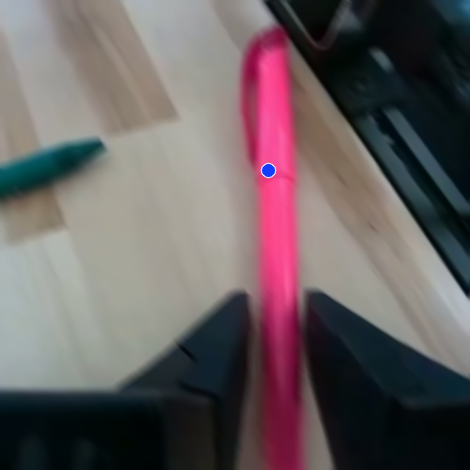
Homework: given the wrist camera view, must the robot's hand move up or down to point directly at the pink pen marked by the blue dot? up
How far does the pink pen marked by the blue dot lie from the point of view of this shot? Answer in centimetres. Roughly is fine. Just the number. 10
